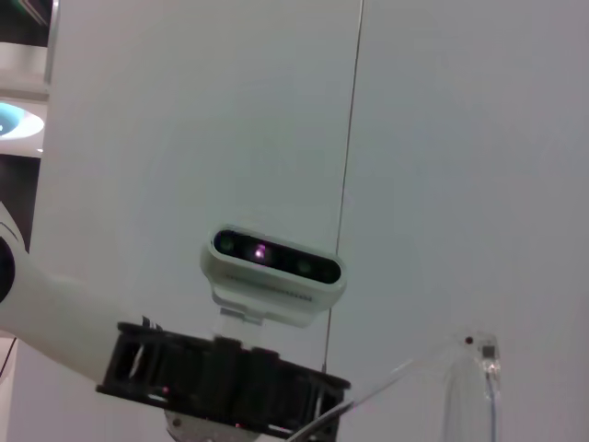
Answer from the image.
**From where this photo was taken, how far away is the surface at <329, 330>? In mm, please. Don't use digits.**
Seven hundred forty-four millimetres.

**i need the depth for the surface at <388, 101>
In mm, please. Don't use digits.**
Seven hundred fifty-six millimetres.

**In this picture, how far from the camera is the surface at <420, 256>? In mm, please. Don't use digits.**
Seven hundred fifty millimetres.

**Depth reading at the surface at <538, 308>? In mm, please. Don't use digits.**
Seven hundred forty-two millimetres.

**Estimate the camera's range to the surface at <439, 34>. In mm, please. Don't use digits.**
Seven hundred fifty-one millimetres.

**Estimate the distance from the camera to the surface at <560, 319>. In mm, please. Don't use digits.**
Seven hundred thirty-eight millimetres.

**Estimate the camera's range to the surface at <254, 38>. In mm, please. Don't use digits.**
Seven hundred sixty-one millimetres.

